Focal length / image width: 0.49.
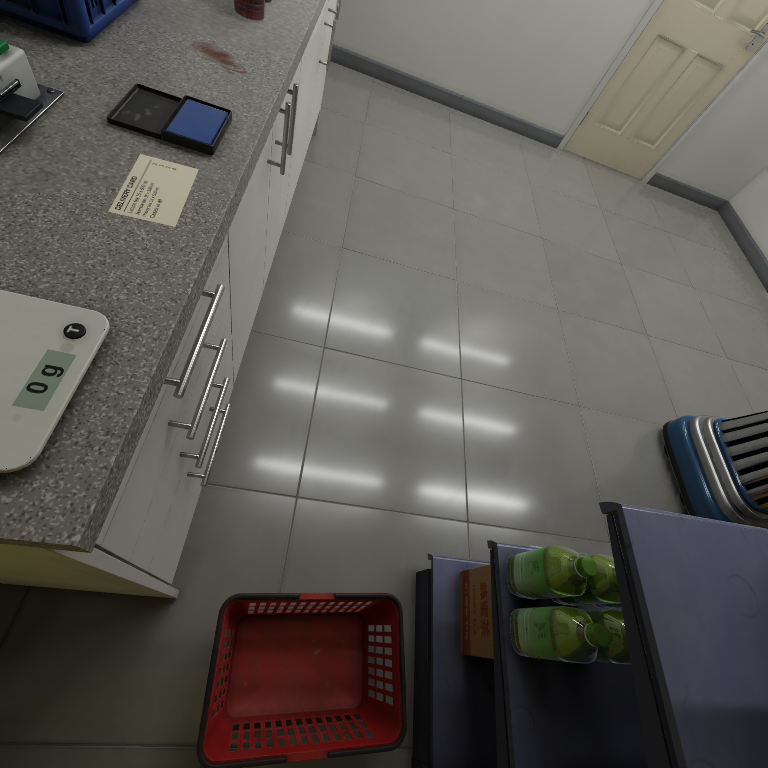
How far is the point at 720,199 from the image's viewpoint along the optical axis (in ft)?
11.527

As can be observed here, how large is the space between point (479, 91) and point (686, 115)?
1577mm

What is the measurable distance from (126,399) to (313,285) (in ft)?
4.691

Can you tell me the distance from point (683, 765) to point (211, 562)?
41.96 inches

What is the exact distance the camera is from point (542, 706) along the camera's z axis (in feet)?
2.430

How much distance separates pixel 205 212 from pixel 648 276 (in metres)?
2.946

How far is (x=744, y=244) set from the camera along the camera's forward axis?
130.13 inches

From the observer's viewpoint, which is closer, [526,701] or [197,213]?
[197,213]

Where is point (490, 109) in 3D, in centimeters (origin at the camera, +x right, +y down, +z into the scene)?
(81.1, -209.2, 303.4)

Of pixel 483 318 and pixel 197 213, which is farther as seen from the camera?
pixel 483 318

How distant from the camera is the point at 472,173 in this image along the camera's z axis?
2.641m

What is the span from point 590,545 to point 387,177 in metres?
2.133

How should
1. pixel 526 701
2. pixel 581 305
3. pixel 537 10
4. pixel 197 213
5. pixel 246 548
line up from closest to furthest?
pixel 197 213
pixel 526 701
pixel 246 548
pixel 581 305
pixel 537 10

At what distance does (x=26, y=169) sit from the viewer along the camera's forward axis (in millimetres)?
487

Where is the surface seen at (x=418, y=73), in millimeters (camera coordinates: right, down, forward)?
(250, -2247, 2881)

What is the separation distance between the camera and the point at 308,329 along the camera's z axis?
161.9 centimetres

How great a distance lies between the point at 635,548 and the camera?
1.825 feet

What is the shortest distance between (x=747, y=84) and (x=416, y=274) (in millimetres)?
2990

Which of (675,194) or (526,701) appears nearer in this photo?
(526,701)

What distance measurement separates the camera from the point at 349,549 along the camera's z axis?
1.245 m

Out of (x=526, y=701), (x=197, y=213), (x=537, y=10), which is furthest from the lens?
(x=537, y=10)

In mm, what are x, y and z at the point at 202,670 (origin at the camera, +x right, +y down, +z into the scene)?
(-456, 720, 1000)

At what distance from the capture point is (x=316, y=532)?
4.073 feet
